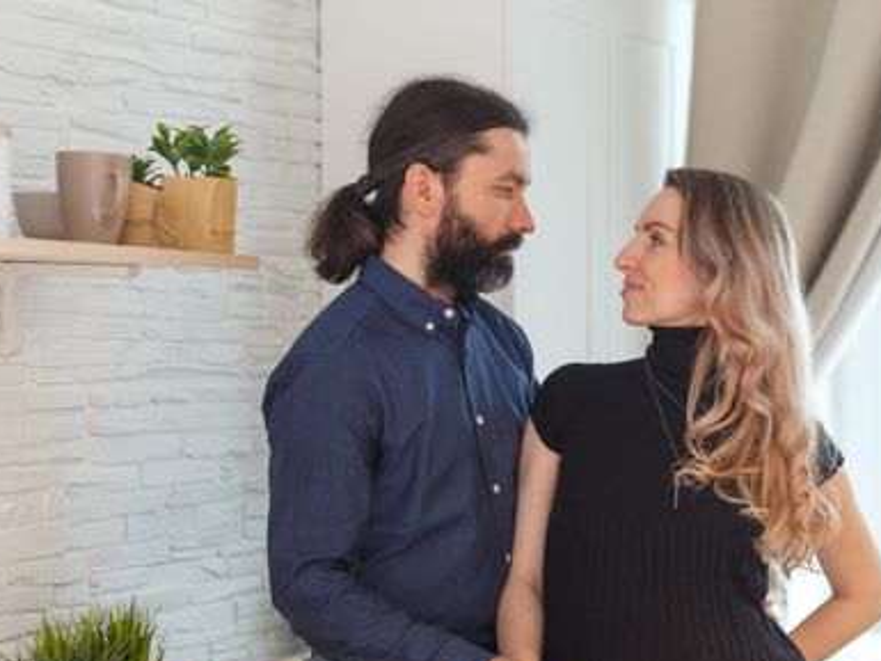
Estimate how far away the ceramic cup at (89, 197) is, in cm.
239.8
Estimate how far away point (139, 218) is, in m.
2.520
